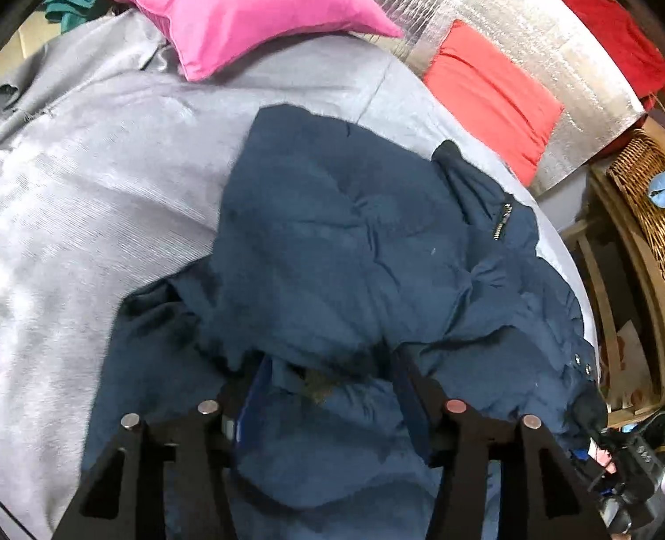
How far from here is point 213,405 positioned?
0.233ft

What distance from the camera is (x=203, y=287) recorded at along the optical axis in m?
0.112

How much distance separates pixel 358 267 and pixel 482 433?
91 millimetres

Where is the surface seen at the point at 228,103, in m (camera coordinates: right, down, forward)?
(-0.100, -0.165, 0.213)

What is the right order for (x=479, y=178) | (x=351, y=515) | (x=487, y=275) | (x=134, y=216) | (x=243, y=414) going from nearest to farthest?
(x=243, y=414)
(x=351, y=515)
(x=134, y=216)
(x=487, y=275)
(x=479, y=178)

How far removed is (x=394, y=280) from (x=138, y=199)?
0.550 feet

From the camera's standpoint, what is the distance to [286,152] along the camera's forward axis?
0.506 ft

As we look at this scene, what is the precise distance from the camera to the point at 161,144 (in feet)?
0.549

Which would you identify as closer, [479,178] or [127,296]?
[127,296]

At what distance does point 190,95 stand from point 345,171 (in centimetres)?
18.0

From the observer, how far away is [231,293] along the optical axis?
11.0cm

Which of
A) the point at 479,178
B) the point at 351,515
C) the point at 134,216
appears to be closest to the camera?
the point at 351,515

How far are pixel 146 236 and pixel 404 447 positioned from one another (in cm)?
19.4

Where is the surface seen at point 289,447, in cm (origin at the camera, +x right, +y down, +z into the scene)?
(-2.0, 8.2, 10.4)

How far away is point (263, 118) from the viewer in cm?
17.2

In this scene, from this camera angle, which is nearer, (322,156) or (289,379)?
(289,379)

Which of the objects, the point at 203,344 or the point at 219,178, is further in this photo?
the point at 219,178

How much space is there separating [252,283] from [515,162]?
27.41 inches

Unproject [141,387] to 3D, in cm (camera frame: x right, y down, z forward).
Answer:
(-8.4, 5.0, 8.8)

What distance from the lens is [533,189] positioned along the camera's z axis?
2.373 feet

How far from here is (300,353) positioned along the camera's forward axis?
0.372 ft

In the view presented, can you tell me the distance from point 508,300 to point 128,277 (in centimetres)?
23.3

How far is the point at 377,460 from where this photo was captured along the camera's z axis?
11.5 cm
